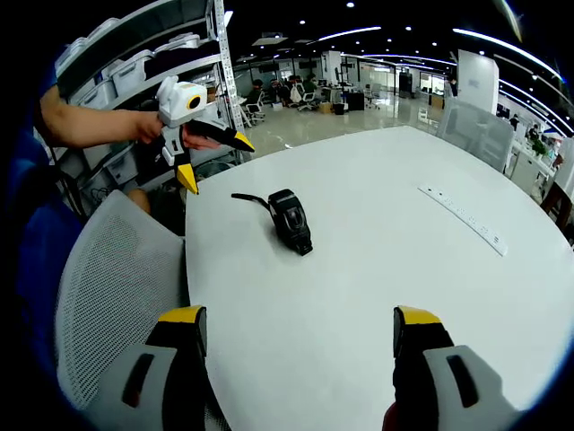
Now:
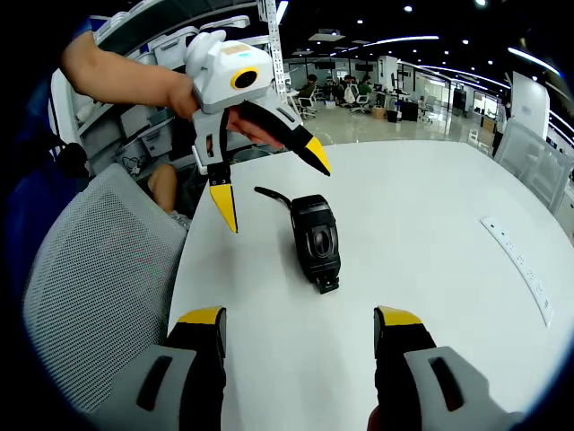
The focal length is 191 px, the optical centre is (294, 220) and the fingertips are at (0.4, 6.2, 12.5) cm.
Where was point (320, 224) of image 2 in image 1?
[292, 206]
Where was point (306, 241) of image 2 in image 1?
[284, 219]
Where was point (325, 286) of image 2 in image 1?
[303, 249]
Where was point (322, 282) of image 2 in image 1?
[301, 247]
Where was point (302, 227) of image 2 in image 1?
[280, 211]
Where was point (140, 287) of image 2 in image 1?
[157, 287]
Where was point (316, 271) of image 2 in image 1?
[294, 239]
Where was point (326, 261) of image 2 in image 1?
[300, 231]
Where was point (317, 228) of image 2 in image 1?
[291, 209]
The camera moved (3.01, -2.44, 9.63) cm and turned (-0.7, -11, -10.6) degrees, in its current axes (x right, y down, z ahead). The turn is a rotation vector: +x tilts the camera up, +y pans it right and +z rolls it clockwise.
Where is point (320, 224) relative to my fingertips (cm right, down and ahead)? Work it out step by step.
Same point in image 1: (292, 206)
Lens distortion: small
Corrected for the turn = (292, 206) rotated by (0.7, 11, 10.6) degrees = (332, 207)
Shift in y = 207 - 224 = -17 px
Pixels from centre = 207 - 220 = -13 px
Depth = (focal length · move down - pixels from centre · move ahead) / shift = (191 · (-2.44) - (-13) · 9.63) / (-17) = (-466.04 - (-125.19)) / (-17) = -340.85 / (-17) = 20.1 cm
Right of the camera = (x - centre x) · depth / focal length = (320 - 294) · 20.1 / 191 = 2.7 cm
Down from the camera = (y - centre y) · depth / focal length = (224 - 220) · 20.1 / 191 = 0.4 cm
From the fingertips = (right, down, depth) - fingertips = (2.7, 0.4, 20.1) - (0.4, 6.2, 12.5) = (2.3, -5.8, 7.6) cm
If I closed now, would that point be between the fingertips? no
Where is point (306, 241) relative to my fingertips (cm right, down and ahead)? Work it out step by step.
Same point in image 1: (284, 219)
Lens distortion: small
Corrected for the turn = (284, 219) rotated by (0.7, 11, 10.6) degrees = (321, 218)
Shift in y = 218 - 241 = -23 px
Pixels from centre = 218 - 220 = -2 px
Depth = (focal length · move down - pixels from centre · move ahead) / shift = (191 · (-2.44) - (-2) · 9.63) / (-23) = (-466.04 - (-19.26)) / (-23) = -446.78 / (-23) = 19.4 cm
Right of the camera = (x - centre x) · depth / focal length = (306 - 294) · 19.4 / 191 = 1.2 cm
Down from the camera = (y - centre y) · depth / focal length = (241 - 220) · 19.4 / 191 = 2.1 cm
From the fingertips = (right, down, depth) - fingertips = (1.2, 2.1, 19.4) - (0.4, 6.2, 12.5) = (0.8, -4.1, 6.9) cm
If I closed now, would that point be between the fingertips? no
